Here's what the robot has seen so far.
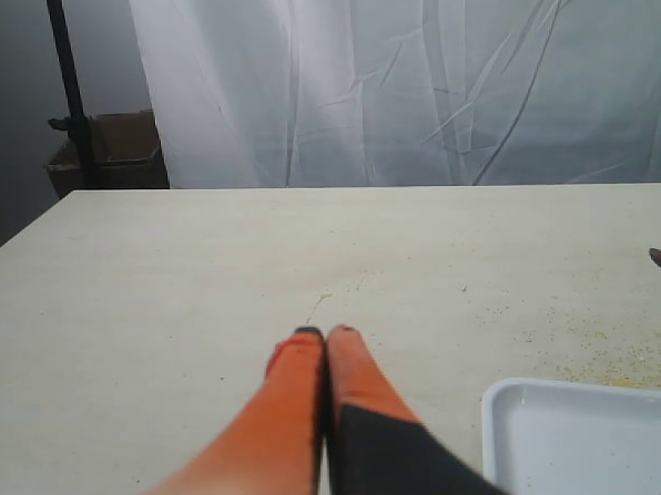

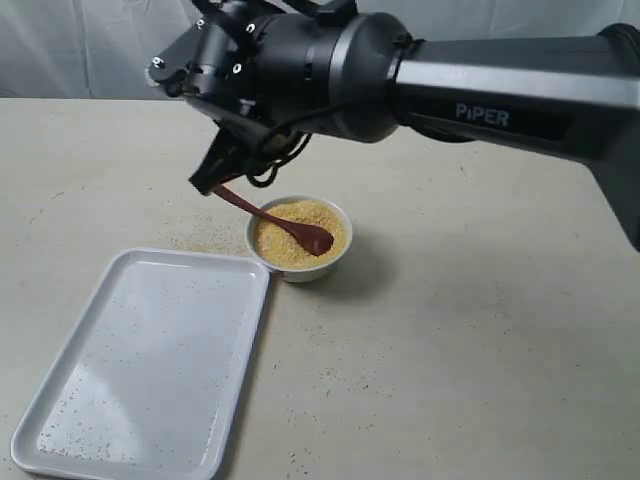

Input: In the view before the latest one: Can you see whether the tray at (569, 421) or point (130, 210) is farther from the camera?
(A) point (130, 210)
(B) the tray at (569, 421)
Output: A
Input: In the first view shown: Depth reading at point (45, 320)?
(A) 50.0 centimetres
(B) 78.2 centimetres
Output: A
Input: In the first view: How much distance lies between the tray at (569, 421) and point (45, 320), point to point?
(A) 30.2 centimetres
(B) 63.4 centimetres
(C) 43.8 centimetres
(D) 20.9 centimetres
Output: C
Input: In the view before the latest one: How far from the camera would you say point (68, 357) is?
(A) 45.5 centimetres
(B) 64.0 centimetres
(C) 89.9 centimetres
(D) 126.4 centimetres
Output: A
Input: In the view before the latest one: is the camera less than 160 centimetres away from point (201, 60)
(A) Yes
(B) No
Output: A
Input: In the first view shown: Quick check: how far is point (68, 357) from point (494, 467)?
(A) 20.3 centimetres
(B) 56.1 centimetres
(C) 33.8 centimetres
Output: C
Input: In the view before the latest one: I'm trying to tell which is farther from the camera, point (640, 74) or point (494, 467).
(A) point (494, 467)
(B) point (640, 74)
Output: B
